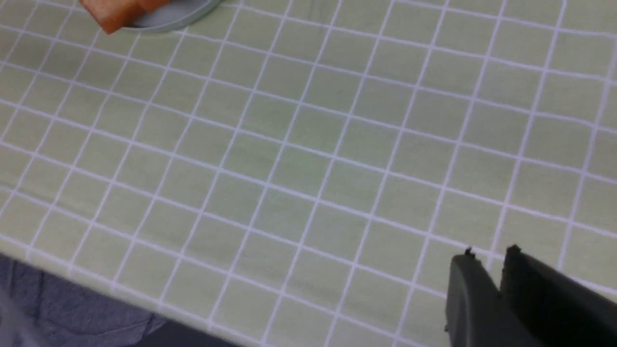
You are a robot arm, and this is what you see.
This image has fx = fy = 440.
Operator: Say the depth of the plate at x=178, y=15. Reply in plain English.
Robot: It's about 44.6 centimeters away.
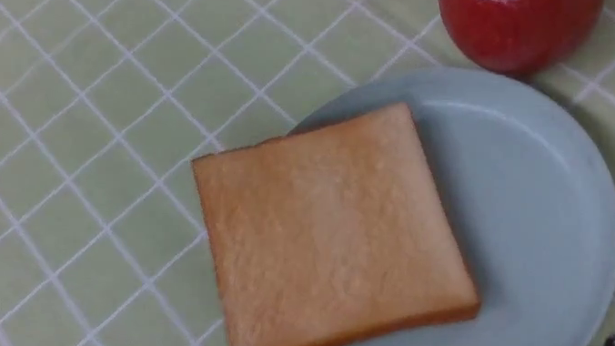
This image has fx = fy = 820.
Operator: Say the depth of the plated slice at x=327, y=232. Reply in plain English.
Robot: It's about 41.0 centimeters away.
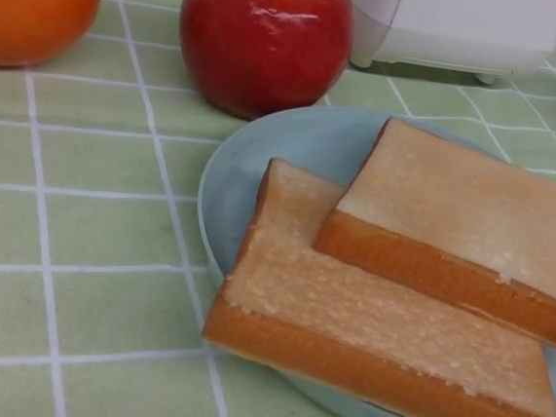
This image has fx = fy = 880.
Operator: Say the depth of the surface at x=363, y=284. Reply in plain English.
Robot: It's about 27.2 centimeters away.
